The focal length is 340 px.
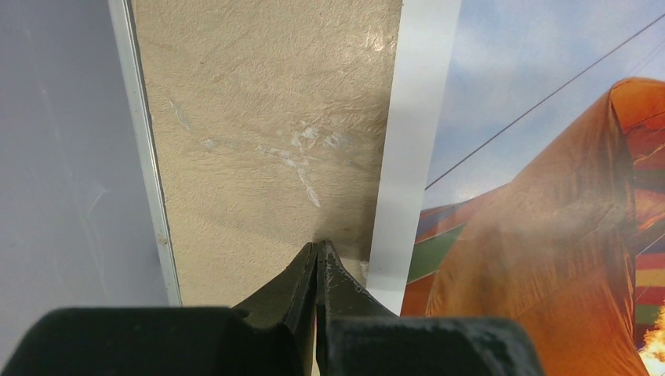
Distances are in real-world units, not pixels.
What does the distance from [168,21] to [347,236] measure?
11.0 centimetres

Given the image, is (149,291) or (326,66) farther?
(149,291)

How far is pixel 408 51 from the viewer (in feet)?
0.35

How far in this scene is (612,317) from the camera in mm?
124

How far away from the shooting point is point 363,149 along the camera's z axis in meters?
0.13

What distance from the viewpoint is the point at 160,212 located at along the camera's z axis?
0.20m

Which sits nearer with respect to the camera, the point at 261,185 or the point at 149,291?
the point at 261,185

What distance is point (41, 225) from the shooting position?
16.6 cm

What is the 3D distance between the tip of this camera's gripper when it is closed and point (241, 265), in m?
0.05

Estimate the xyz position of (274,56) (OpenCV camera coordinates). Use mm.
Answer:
(-23, -49, 121)

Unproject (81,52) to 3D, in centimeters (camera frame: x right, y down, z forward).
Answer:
(-12.0, -6.5, 15.6)

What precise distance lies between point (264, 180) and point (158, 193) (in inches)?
3.32

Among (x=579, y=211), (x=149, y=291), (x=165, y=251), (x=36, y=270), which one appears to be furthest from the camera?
(x=149, y=291)

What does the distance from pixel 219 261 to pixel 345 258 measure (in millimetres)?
69

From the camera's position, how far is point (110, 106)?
0.563 ft

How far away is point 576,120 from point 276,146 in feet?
0.34

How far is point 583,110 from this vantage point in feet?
0.32

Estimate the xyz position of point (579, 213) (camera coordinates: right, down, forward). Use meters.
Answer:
(0.081, 0.007, 0.112)

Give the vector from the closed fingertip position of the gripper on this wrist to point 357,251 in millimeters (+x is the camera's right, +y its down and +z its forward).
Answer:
(17, 1, -1)

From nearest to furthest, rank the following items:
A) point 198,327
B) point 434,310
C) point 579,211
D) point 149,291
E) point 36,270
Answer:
point 198,327
point 579,211
point 434,310
point 36,270
point 149,291

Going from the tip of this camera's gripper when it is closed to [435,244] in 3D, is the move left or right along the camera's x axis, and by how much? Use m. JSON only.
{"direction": "right", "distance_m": 0.045}

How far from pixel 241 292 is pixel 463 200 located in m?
0.12

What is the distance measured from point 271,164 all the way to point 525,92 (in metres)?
0.10

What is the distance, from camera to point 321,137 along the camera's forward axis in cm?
12.9

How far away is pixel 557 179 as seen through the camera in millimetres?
109

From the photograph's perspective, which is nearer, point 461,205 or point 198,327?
point 198,327

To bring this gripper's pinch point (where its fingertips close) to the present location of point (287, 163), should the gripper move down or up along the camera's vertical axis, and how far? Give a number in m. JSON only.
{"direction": "up", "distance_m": 0.036}
